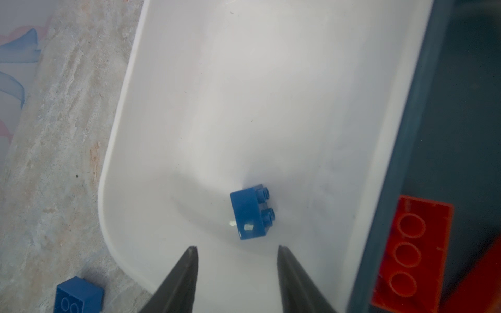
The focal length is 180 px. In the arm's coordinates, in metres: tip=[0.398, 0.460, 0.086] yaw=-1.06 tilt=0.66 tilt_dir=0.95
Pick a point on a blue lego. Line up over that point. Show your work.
Blue lego: pixel (254, 216)
Spot straight below the gripper: (249, 238)
Offset right in the image ≈ 0.003 m
Offset up in the image ≈ 0.014 m
Image right, in the arm's axes = (cos(yaw), sin(yaw)) = (cos(-1.06), sin(-1.06)) = (0.489, -0.872)
Image up, in the arm's axes = (-sin(yaw), cos(yaw)) = (0.872, 0.489)
Move = offset right × image right + offset up × image up = 0.003 × (0.489, -0.872) + 0.014 × (0.872, 0.489) = (0.014, 0.004) m
Goal = tip + move = (0.398, 0.460) + (0.014, 0.004) = (0.412, 0.464) m
Distance to move = √(0.014² + 0.004²) = 0.015 m
Lined up to begin with (within 0.02 m)? 0.015 < 0.02, so yes
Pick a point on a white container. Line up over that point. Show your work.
White container: pixel (265, 89)
Spot straight below the gripper: (249, 238)
Offset right in the image ≈ 0.008 m
Offset up in the image ≈ 0.113 m
Image right, in the arm's axes = (cos(yaw), sin(yaw)) = (cos(-1.06), sin(-1.06)) = (0.489, -0.872)
Image up, in the arm's axes = (-sin(yaw), cos(yaw)) = (0.872, 0.489)
Move = offset right × image right + offset up × image up = 0.008 × (0.489, -0.872) + 0.113 × (0.872, 0.489) = (0.102, 0.048) m
Goal = tip + move = (0.398, 0.460) + (0.102, 0.048) = (0.500, 0.508) m
Distance to move = √(0.102² + 0.048²) = 0.113 m
Lined up to begin with (within 0.02 m)? 0.113 ≥ 0.02, so no
